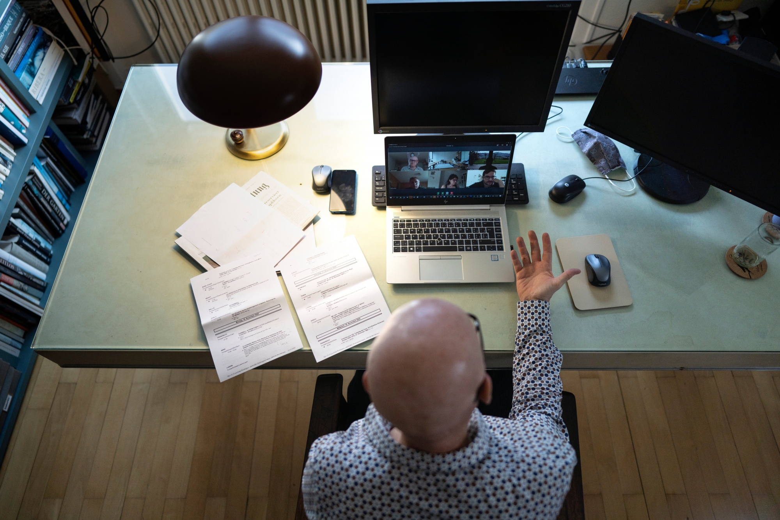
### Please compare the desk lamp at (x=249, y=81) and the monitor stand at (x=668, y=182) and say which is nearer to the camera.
The desk lamp.

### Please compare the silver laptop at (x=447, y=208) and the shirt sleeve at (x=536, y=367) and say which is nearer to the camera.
The shirt sleeve.

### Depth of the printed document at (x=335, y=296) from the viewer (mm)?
About 1450 millimetres.

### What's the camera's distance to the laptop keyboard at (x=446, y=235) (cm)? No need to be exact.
About 151 centimetres.

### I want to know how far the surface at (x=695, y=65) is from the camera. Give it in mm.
About 1345 millimetres.

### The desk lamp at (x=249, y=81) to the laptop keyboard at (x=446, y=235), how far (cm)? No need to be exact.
About 60 centimetres.

